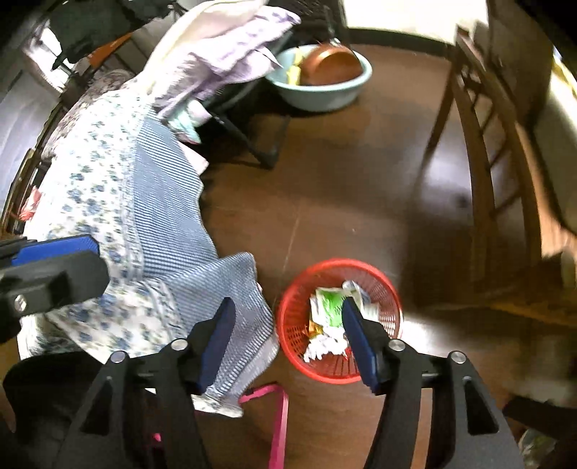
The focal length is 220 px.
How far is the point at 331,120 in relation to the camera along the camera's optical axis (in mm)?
696

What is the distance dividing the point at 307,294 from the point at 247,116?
764 millimetres

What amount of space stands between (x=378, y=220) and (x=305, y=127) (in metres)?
0.428

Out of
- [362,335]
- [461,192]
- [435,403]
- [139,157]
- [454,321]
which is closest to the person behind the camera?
[435,403]

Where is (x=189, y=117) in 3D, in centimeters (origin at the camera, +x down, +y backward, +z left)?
(-31.5, -43.9, 24.4)

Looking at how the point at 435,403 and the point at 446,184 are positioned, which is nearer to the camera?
the point at 435,403

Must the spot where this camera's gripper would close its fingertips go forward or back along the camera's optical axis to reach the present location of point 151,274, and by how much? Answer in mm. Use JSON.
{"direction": "forward", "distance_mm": 133}

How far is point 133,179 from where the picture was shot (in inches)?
12.34

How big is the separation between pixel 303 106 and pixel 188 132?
417mm

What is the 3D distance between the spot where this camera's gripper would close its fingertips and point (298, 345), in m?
0.292

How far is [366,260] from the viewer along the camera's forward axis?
0.531m

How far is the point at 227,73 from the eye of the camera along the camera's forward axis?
1.183 ft

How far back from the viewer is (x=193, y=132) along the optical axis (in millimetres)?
482

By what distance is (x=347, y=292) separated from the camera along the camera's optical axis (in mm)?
409

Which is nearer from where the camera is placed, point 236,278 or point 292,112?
point 236,278

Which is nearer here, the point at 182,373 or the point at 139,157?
the point at 182,373

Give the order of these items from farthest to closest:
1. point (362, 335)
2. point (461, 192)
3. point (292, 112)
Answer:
point (292, 112)
point (461, 192)
point (362, 335)

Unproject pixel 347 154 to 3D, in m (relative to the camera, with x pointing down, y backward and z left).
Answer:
(-0.285, -0.637, -0.181)

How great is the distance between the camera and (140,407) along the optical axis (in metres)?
0.049

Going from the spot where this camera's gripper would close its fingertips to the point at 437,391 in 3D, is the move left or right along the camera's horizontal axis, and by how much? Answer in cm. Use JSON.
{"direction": "right", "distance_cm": 5.4}

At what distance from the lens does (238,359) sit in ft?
1.037

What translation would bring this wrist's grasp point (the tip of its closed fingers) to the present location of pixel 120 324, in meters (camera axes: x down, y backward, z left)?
(0.037, -0.027, 0.161)

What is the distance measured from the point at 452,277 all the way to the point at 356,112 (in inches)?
25.20

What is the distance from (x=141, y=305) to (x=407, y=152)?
29.67 inches

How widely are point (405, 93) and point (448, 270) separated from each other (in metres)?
0.723

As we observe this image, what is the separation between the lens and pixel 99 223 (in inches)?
7.90

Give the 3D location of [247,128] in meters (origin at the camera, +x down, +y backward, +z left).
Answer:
(-0.470, -0.787, 0.168)
